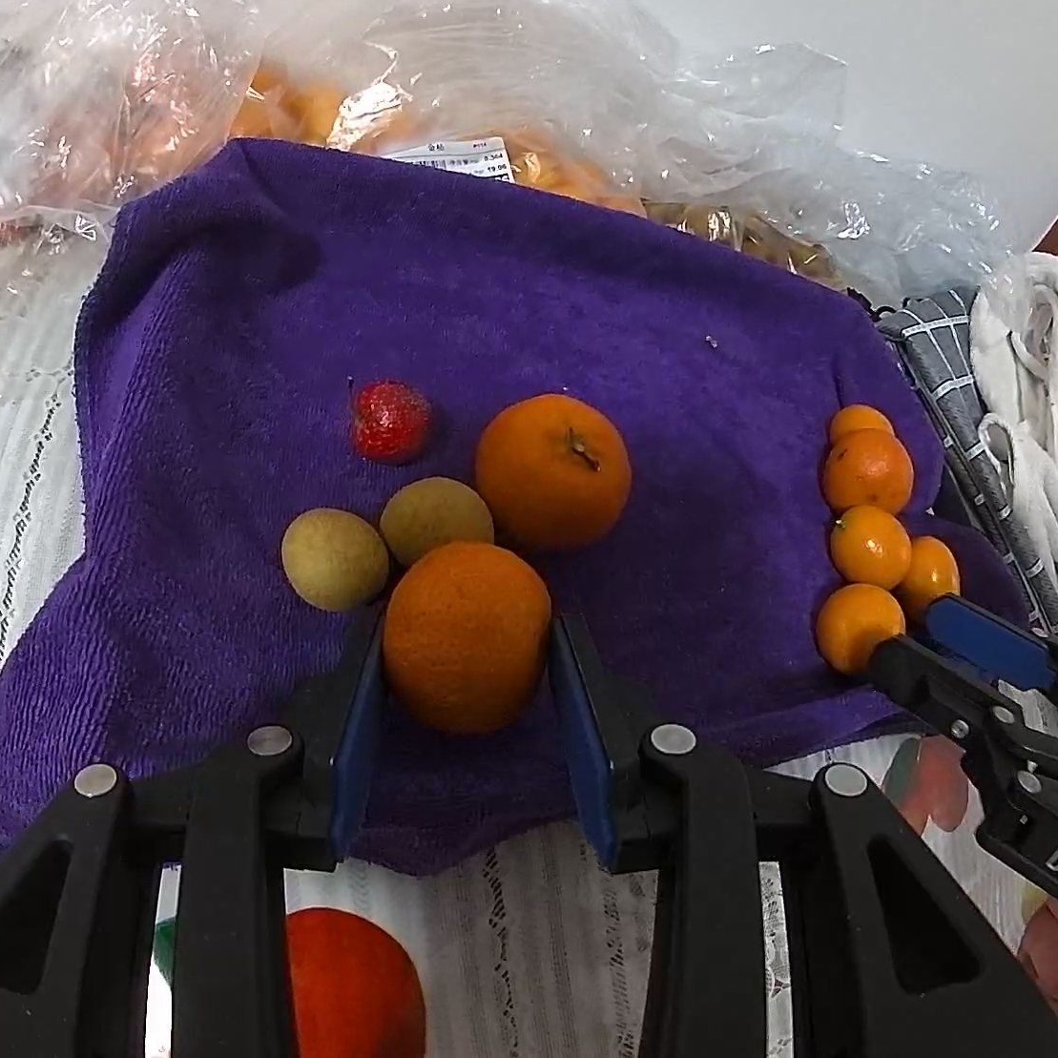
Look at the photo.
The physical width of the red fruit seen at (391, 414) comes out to 2 centimeters.
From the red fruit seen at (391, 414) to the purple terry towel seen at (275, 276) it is 8 centimeters.
